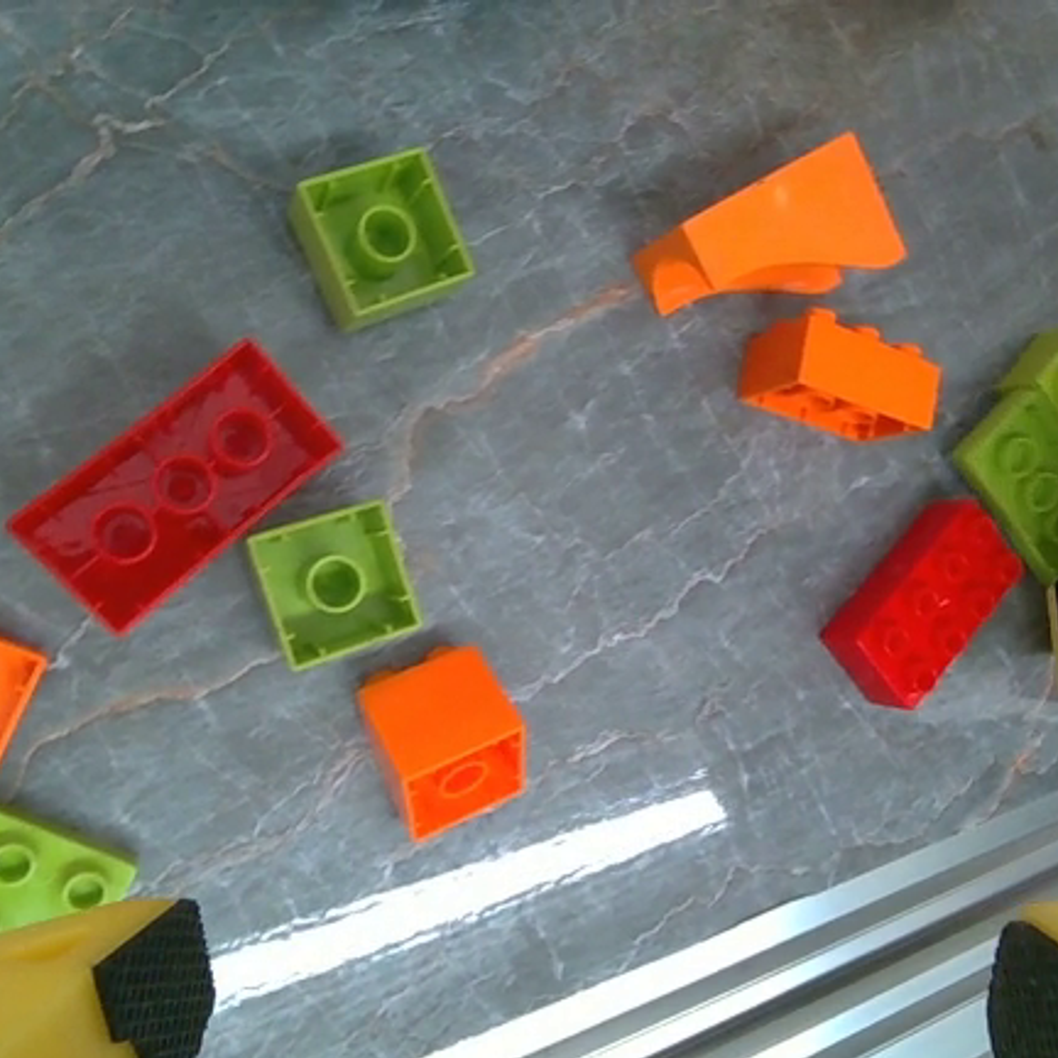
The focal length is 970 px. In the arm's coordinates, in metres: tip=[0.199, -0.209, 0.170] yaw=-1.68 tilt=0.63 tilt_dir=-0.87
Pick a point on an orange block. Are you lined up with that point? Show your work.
Orange block: at (444, 723)
Spot straight below the gripper: (315, 727)
Offset right in the picture: about 0.025 m
Offset up in the picture: about 0.002 m
Picture right, in the arm's axes = (cos(yaw), sin(yaw)) = (cos(-1.68), sin(-1.68)) = (-0.109, -0.994)
Picture up, in the arm's axes = (-sin(yaw), cos(yaw)) = (0.994, -0.109)
Move = offset right * picture right + offset up * picture up = 0.025 * (-0.109, -0.994) + 0.002 * (0.994, -0.109) = (-0.001, -0.025) m
Goal = tip + move = (0.199, -0.209) + (-0.001, -0.025) = (0.198, -0.234) m
Length of the move = sqrt((-0.001)^2 + (-0.025)^2) = 0.025 m
Lined up (within 0.02 m)? 0.025 >= 0.02, so no
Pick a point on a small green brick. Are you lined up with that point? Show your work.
Small green brick: at (1022, 464)
Spot straight below the gripper: (315, 727)
Offset right in the picture: about 0.228 m
Offset up in the picture: about 0.071 m
Picture right, in the arm's axes = (cos(yaw), sin(yaw)) = (cos(-1.68), sin(-1.68)) = (-0.109, -0.994)
Picture up, in the arm's axes = (-sin(yaw), cos(yaw)) = (0.994, -0.109)
Move = offset right * picture right + offset up * picture up = 0.228 * (-0.109, -0.994) + 0.071 * (0.994, -0.109) = (0.046, -0.234) m
Goal = tip + move = (0.199, -0.209) + (0.046, -0.234) = (0.245, -0.443) m
Length of the move = sqrt(0.046^2 + (-0.234)^2) = 0.238 m
Lined up (within 0.02 m)? 0.238 >= 0.02, so no
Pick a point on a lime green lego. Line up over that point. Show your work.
Lime green lego: at (380, 233)
Spot straight below the gripper: (315, 727)
Offset right in the picture: about 0.013 m
Offset up in the picture: about 0.117 m
Picture right, in the arm's axes = (cos(yaw), sin(yaw)) = (cos(-1.68), sin(-1.68)) = (-0.109, -0.994)
Picture up, in the arm's axes = (-sin(yaw), cos(yaw)) = (0.994, -0.109)
Move = offset right * picture right + offset up * picture up = 0.013 * (-0.109, -0.994) + 0.117 * (0.994, -0.109) = (0.115, -0.026) m
Goal = tip + move = (0.199, -0.209) + (0.115, -0.026) = (0.314, -0.235) m
Length of the move = sqrt(0.115^2 + (-0.026)^2) = 0.118 m
Lined up already (within 0.02 m)? 0.118 >= 0.02, so no
